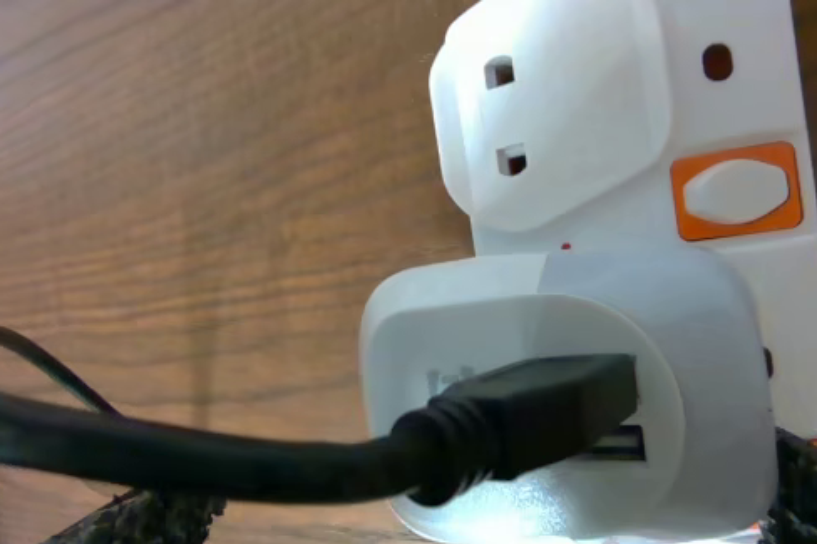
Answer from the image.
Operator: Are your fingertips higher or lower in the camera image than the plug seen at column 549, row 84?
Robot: lower
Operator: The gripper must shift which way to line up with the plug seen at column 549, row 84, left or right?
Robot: right
